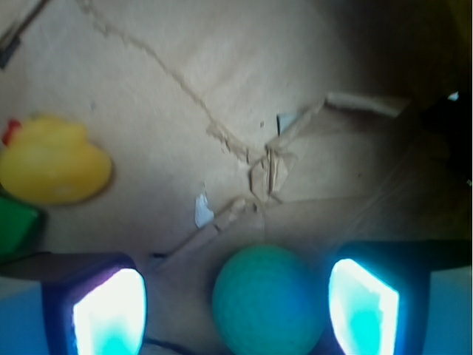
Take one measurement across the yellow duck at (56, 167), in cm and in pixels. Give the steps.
Real span ≈ 3.0 cm
Edges: (56, 116), (56, 203)
Span in the image = 203 - 116 = 87 px
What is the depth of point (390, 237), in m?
0.10
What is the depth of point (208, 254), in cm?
10.3
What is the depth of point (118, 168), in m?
0.10
